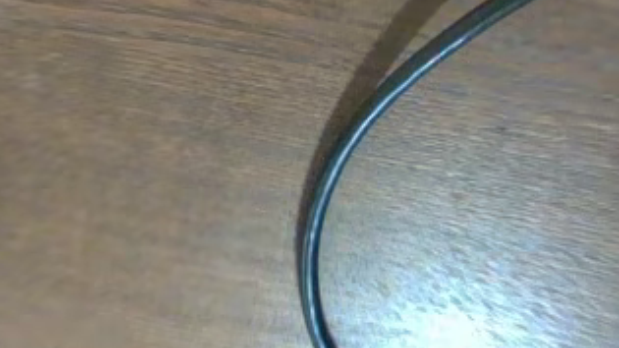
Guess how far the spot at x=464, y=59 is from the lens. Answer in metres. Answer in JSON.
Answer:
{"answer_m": 0.169}
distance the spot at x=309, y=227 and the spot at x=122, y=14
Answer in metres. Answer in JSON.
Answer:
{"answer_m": 0.077}
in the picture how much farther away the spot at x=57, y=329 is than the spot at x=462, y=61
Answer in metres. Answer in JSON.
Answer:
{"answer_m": 0.029}
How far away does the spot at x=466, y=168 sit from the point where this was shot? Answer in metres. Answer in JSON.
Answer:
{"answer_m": 0.179}
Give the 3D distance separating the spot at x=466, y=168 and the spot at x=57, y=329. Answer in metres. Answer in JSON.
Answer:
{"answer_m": 0.135}
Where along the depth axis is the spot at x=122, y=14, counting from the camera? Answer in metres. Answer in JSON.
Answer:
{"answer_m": 0.164}
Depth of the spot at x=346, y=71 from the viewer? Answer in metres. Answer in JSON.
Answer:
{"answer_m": 0.170}
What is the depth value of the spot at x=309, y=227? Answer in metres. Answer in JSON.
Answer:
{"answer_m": 0.182}
